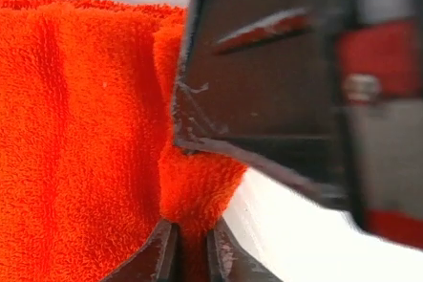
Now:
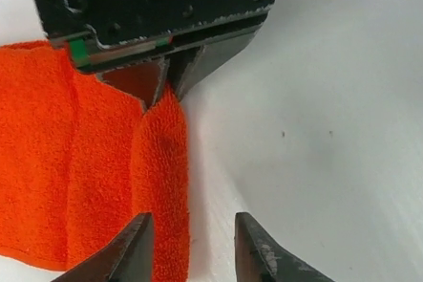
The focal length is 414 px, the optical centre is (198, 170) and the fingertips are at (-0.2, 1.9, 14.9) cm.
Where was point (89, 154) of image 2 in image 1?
[87, 192]
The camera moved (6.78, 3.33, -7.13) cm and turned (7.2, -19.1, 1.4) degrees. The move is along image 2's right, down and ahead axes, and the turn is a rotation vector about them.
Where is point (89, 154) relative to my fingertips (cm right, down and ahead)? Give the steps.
In image 1: (87, 192)
Lens distortion: small
Corrected for the turn = (87, 192) rotated by (-7.2, 19.1, -1.4) degrees = (228, 245)
Disparity in x = 228 - 89 = 139 px
Pixels from centre = 228 - 198 = 30 px
Depth = (focal length * move right - pixels from centre * move ahead) / disparity = (414 * 6.78 - 30 * (-7.13)) / 139 = (2806.92 - (-213.9)) / 139 = 3020.82 / 139 = 21.7 cm
Right of the camera = (x - centre x) * depth / focal length = (89 - 198) * 21.7 / 414 = -5.7 cm
Down from the camera = (y - centre y) * depth / focal length = (154 - 170) * 21.7 / 414 = -0.8 cm
From the fingertips = (right, down, depth) - fingertips = (-5.7, -0.8, 21.7) - (-0.2, 1.9, 14.9) = (-5.5, -2.7, 6.8) cm
Between the fingers? no
